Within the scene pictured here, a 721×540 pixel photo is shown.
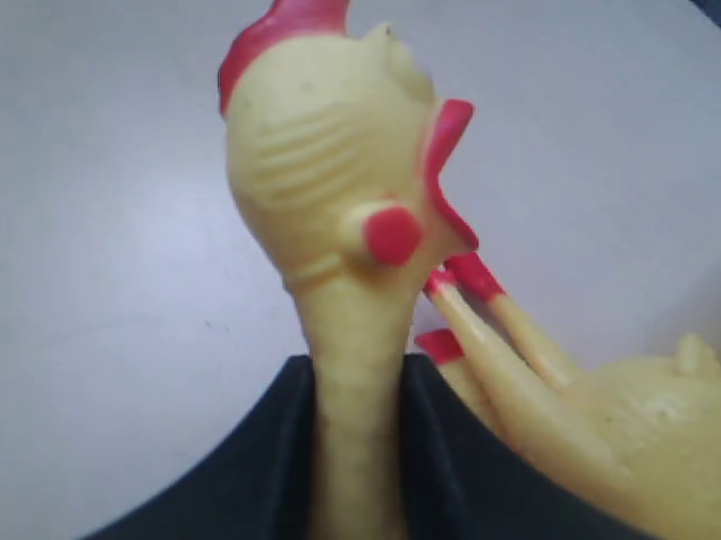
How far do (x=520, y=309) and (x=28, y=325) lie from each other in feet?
0.827

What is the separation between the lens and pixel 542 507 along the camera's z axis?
6.7 centimetres

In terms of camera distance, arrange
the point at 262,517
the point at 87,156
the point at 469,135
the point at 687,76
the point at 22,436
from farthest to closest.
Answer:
the point at 687,76 > the point at 469,135 > the point at 87,156 > the point at 22,436 > the point at 262,517

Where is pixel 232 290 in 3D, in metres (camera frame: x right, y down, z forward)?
(-0.070, 0.011, 0.305)

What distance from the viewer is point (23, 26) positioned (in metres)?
0.399

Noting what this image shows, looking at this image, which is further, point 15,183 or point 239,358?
point 15,183

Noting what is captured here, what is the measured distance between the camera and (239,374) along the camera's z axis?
0.926 feet

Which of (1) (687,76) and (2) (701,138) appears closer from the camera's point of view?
(2) (701,138)

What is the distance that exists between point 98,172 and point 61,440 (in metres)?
0.160

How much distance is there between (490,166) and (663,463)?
219 millimetres

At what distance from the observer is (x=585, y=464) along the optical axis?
210mm

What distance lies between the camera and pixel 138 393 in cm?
27.4

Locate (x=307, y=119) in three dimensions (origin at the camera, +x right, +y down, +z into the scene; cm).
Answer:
(-1.0, -3.0, 10.9)

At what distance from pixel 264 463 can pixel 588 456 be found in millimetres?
170

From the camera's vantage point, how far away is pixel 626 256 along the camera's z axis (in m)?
0.341

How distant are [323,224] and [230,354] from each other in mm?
195

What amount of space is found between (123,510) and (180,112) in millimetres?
242

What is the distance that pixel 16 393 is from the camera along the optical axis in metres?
0.270

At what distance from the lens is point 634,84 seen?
42.5cm

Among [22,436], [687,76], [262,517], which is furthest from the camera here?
[687,76]

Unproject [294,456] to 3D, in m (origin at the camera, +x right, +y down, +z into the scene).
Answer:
(-0.010, 0.027, 0.083)

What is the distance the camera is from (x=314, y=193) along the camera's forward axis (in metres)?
0.107

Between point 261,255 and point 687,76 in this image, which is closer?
point 261,255
